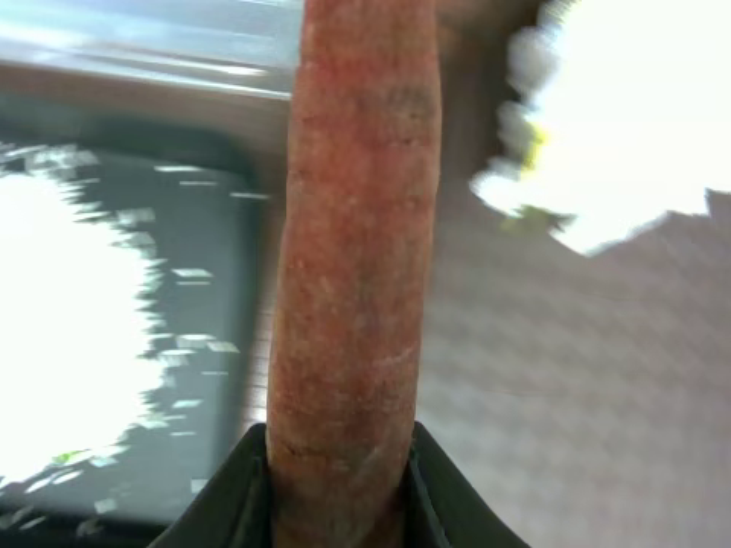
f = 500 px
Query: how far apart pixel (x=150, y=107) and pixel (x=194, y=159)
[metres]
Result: about 0.028 m
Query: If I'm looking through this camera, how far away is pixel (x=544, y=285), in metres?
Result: about 0.233 m
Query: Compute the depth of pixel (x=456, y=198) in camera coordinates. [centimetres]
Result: about 22.5 cm
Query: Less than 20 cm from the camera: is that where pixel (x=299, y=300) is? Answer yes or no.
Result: yes
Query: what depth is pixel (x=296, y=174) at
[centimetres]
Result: about 7.0 cm
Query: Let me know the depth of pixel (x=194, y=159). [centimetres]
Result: about 20.5 cm
